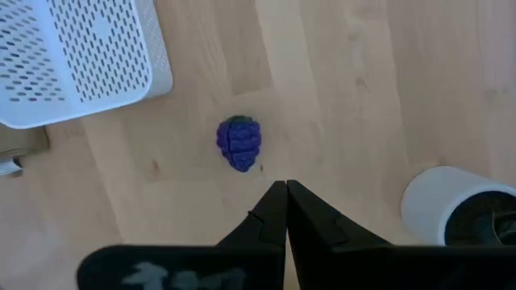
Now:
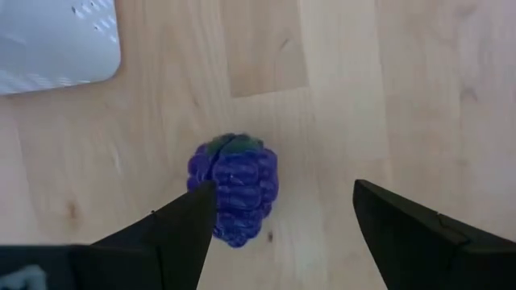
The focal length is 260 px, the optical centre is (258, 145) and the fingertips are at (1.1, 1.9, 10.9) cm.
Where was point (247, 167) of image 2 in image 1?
[245, 130]
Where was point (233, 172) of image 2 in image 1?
[238, 133]
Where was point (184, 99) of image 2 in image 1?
[208, 99]
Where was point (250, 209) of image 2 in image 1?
[248, 150]
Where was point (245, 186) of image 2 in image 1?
[244, 139]
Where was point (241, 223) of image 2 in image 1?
[244, 158]
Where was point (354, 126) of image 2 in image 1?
[300, 105]
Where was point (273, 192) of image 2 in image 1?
[259, 141]
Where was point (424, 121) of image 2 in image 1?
[338, 99]
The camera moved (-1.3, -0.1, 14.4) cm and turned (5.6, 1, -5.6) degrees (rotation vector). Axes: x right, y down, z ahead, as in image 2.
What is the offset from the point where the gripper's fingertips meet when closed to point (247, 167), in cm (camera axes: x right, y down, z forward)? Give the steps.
Same point in image 1: (245, 130)
Lens distortion: small, but the shift is too small to rely on once the turn is undone
Estimated depth: about 12.1 cm
Right of the camera = (x - centre x) * depth / focal length = (247 - 258) * 12.1 / 260 = -0.5 cm
Down from the camera = (y - centre y) * depth / focal length = (167 - 145) * 12.1 / 260 = 1.0 cm
From the fingertips = (right, down, depth) - fingertips = (-0.5, 1.0, 12.1) - (1.1, 1.9, 10.9) = (-1.6, -0.9, 1.2) cm
Between the fingers? maybe
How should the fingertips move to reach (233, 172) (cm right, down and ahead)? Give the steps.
Same point in image 1: (238, 133)
Lens distortion: small, but the shift is too small to rely on once the turn is undone
Estimated depth: about 12.0 cm
Right of the camera = (x - centre x) * depth / focal length = (233 - 258) * 12.0 / 260 = -1.2 cm
Down from the camera = (y - centre y) * depth / focal length = (172 - 145) * 12.0 / 260 = 1.2 cm
From the fingertips = (right, down, depth) - fingertips = (-1.2, 1.2, 12.0) - (1.1, 1.9, 10.9) = (-2.3, -0.7, 1.1) cm
Between the fingers? maybe
